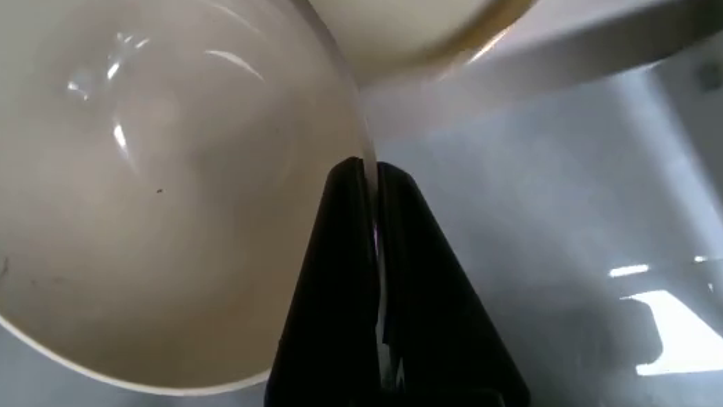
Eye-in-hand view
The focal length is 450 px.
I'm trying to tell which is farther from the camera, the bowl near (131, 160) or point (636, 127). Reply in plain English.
The more distant is point (636, 127).
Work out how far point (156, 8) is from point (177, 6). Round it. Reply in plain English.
Estimated: 1 centimeter.
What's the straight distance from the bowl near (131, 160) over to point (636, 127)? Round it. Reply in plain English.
Just about 59 centimeters.
